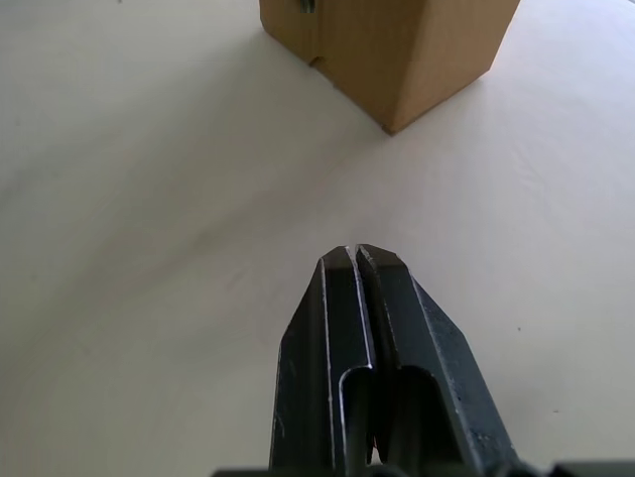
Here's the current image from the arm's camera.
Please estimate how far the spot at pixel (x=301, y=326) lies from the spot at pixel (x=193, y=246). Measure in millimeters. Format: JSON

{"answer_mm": 106}

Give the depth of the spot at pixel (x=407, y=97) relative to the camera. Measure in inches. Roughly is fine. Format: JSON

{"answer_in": 7}

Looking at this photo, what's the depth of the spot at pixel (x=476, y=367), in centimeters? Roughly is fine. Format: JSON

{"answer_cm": 6}

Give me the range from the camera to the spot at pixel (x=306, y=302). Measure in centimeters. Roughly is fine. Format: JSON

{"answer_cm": 7}

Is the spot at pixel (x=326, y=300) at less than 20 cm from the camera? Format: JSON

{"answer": true}

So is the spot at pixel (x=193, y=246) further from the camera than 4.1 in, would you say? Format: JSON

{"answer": true}

